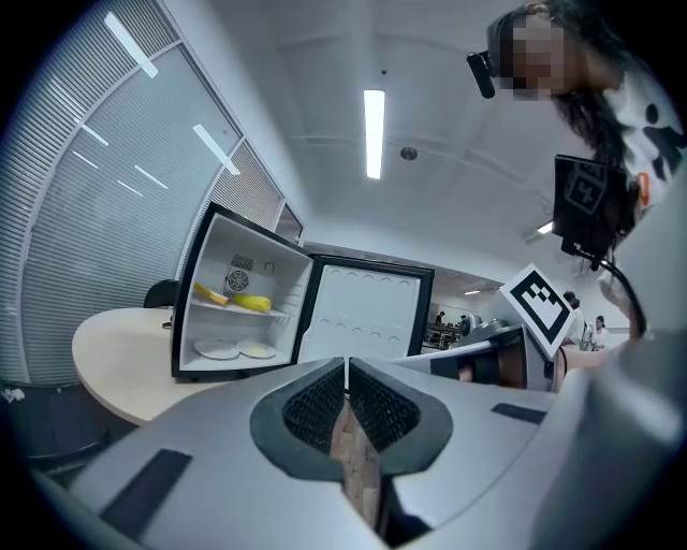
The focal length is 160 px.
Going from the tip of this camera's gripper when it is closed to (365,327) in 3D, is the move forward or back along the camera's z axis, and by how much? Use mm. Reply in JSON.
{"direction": "forward", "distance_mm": 394}

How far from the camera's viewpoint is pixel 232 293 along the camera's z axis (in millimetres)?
554

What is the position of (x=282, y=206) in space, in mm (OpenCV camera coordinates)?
(-916, -1019, 2203)

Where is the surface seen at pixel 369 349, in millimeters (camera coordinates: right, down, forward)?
(79, 234, 484)

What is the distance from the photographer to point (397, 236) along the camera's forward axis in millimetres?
2958

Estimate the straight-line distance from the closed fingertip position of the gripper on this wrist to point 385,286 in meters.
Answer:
0.42

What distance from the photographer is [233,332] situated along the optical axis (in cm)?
55.6

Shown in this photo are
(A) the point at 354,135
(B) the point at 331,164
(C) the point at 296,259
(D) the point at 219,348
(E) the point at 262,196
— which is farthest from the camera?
(B) the point at 331,164

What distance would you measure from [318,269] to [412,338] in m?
0.40

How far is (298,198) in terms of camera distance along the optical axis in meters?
2.63

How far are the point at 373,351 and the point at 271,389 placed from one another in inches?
18.60

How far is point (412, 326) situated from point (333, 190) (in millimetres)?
3484

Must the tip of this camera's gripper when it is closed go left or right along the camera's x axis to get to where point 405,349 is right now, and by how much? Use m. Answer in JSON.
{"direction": "right", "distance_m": 0.175}

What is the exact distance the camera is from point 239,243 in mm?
526

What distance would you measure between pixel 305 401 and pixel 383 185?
3589mm

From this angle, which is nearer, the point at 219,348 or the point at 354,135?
the point at 219,348

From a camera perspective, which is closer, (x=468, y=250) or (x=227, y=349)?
(x=227, y=349)

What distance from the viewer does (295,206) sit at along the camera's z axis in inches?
102.11

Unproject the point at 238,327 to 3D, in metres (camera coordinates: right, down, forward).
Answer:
(-0.433, 0.210, 0.578)

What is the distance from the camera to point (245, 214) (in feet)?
5.19

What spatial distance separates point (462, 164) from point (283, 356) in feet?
11.27

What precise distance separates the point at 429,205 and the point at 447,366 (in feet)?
11.88

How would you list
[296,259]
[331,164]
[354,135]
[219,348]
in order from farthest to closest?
[331,164] → [354,135] → [296,259] → [219,348]

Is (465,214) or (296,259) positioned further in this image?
(465,214)

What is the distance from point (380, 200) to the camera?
309.3 centimetres

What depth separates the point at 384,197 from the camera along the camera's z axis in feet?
10.13

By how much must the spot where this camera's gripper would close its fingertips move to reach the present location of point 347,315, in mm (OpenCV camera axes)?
(0, 78, 418)
